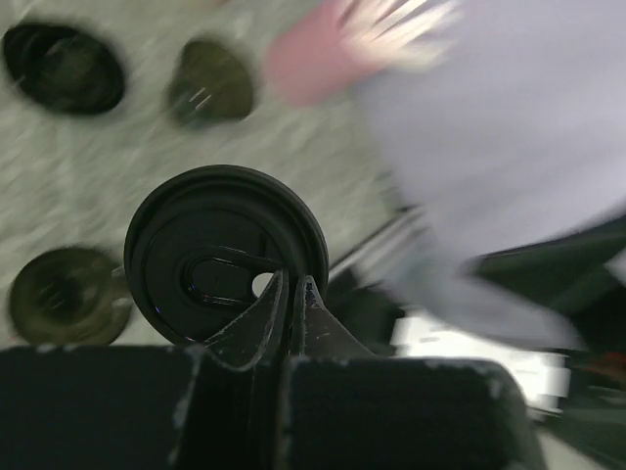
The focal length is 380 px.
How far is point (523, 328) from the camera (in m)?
0.677
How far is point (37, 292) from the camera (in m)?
0.293
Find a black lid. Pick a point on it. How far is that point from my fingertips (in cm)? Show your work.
Where the fingertips would meet: pixel (296, 283), depth ≈ 14.9 cm
Black lid: pixel (68, 70), depth ≈ 36.2 cm
Forward = object depth - fingertip depth = 36.2 - 14.9 = 21.3 cm
Right of the fingertips ≈ -22.6 cm
Down from the fingertips ≈ -17.7 cm
Total distance = √(forward² + right² + down²) = √(21.3² + (-22.6)² + (-17.7)²) = 35.7 cm
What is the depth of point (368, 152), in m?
0.661
